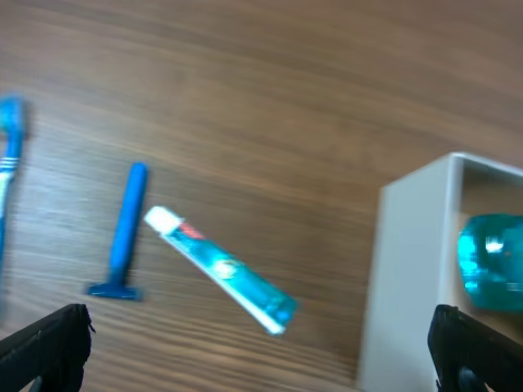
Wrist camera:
> Quick one: gripper-relative move to the blue-white toothbrush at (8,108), all three components? Answer in a sentence.
The blue-white toothbrush is 213 millimeters to the left, 10 millimeters up and 225 millimeters forward.
> In which direction and by how much should the end effector translate sideways to align with the small toothpaste tube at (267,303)? Tell me briefly.
Should be 5 millimeters to the right.
> how much do we shift the wrist sideways to center the fingers on the blue plastic razor at (112,289)
Tell me briefly.
Probably 115 millimeters to the left.
> In the direction the gripper is pointing, how far off is the small toothpaste tube? Tell me briefly.
The small toothpaste tube is 155 millimeters ahead.
